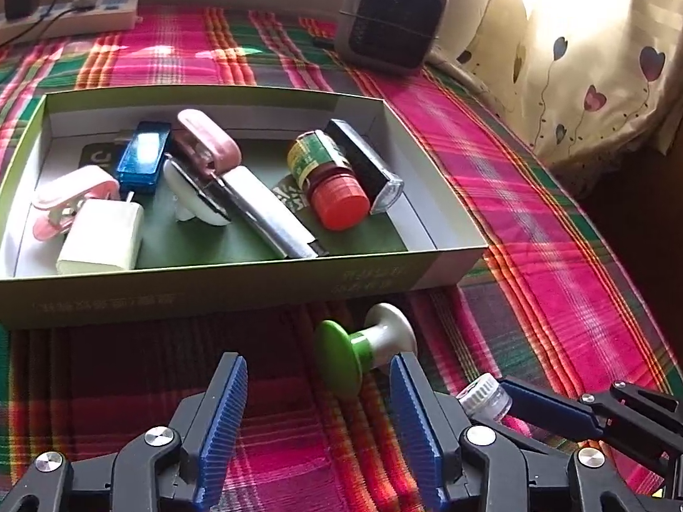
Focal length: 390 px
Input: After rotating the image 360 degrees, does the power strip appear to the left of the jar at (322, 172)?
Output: Yes.
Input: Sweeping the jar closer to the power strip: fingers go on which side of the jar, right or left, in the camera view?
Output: Right.
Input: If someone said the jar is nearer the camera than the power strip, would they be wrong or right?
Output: Right.
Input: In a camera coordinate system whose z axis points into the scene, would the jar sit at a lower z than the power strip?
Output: Yes.
